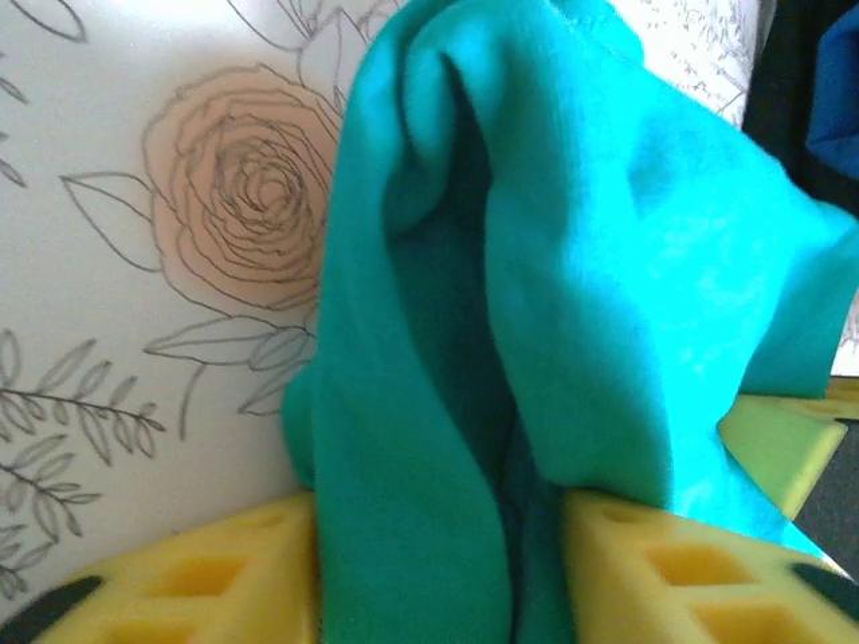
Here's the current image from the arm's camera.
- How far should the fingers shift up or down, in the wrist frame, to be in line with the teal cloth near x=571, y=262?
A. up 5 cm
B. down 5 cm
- A.
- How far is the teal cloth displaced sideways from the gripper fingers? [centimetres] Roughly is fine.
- Right 2 cm.
